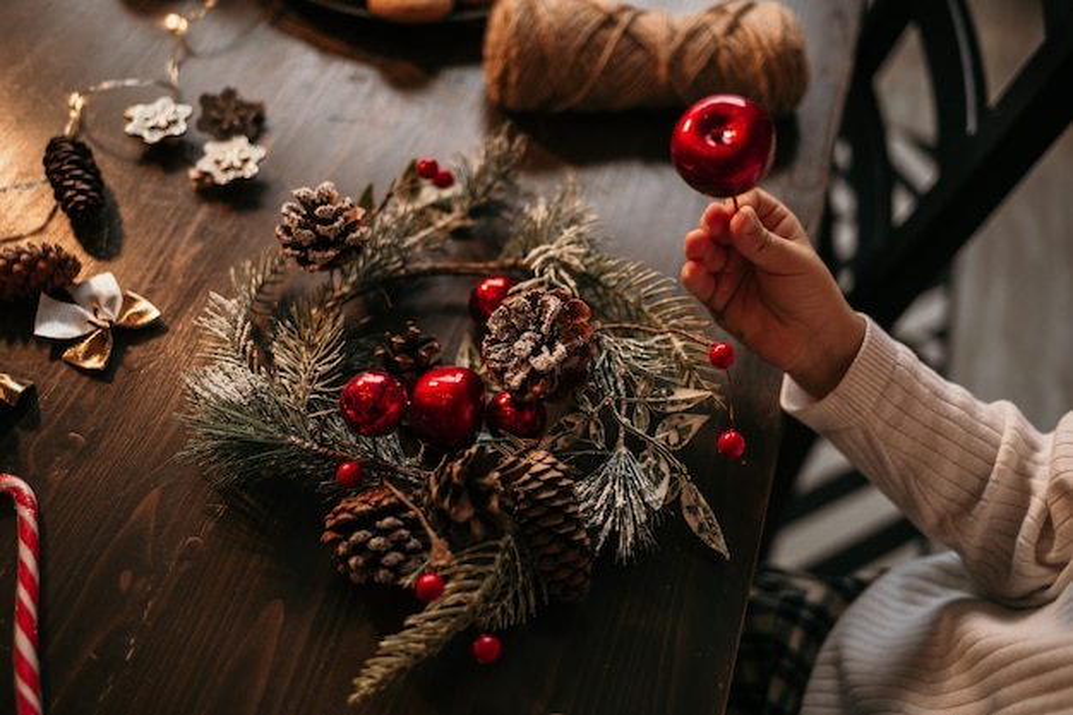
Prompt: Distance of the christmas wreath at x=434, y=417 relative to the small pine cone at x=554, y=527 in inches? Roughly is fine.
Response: My estimate is 3 in.

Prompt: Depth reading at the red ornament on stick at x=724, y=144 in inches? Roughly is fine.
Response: The depth is 25 in.

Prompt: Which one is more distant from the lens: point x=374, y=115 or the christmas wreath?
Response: Point x=374, y=115 is more distant.

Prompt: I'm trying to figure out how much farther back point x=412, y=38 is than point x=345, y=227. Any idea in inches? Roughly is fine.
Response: About 7 in.

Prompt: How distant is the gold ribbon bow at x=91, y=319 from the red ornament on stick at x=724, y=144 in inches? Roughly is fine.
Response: Estimated: 12 in.

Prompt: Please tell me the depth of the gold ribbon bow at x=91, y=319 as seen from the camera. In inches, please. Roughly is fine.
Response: Close to 28 in.

